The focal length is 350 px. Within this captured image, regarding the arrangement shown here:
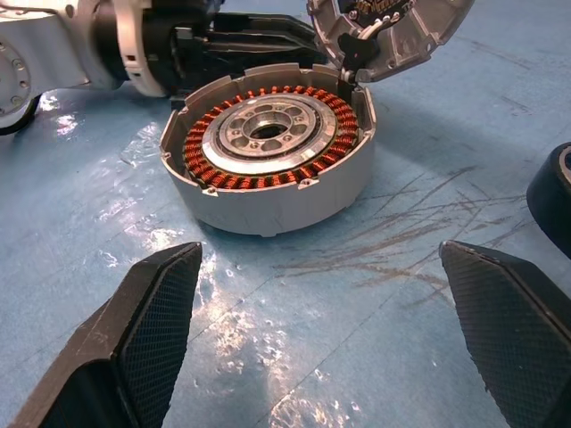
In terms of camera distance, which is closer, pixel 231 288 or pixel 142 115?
pixel 231 288

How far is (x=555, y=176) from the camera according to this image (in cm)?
11.0

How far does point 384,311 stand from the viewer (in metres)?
0.124

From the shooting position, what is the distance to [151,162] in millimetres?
197

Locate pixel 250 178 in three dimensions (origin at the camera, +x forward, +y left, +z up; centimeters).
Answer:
(13.8, 1.2, 1.4)

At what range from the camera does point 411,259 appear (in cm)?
13.6

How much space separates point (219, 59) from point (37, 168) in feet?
0.417

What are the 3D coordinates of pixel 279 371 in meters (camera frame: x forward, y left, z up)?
(0.116, 0.001, -0.052)

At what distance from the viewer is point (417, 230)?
14.4cm

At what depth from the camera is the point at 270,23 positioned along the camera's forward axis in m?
0.210

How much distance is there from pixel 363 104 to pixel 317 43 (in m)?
0.042

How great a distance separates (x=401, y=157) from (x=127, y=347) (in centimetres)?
14.9

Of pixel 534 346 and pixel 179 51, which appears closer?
pixel 534 346

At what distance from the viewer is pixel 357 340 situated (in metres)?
0.119

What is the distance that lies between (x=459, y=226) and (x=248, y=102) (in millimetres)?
111

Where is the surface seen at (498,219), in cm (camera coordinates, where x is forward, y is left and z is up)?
(14.2, -8.8, -0.2)

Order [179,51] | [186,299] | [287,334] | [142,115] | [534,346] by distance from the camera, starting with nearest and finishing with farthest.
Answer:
1. [534,346]
2. [186,299]
3. [287,334]
4. [179,51]
5. [142,115]

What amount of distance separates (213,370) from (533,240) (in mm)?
128

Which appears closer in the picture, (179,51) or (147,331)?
(147,331)

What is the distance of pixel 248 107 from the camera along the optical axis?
0.169 metres

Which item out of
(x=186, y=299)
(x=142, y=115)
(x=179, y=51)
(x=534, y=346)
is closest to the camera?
(x=534, y=346)

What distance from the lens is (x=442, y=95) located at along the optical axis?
199 mm

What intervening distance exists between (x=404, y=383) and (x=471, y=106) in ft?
0.501
